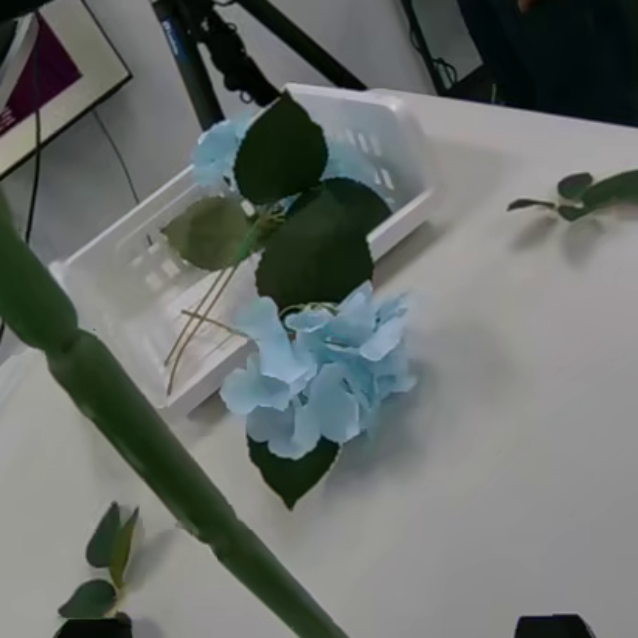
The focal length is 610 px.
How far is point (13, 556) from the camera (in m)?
0.556
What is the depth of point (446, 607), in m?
0.336
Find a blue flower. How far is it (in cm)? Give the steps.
Position in the image: (300, 381)
Edge pixels: (309, 308), (327, 437)
Size in pixels = sqrt((327 - 309)^2 + (437 - 308)^2) = 130 px
Real size ≈ 8.7 cm
Depth = focal length * real size / size in pixels = 610 * 8.7 / 130 = 40.8 cm
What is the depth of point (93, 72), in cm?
178.0
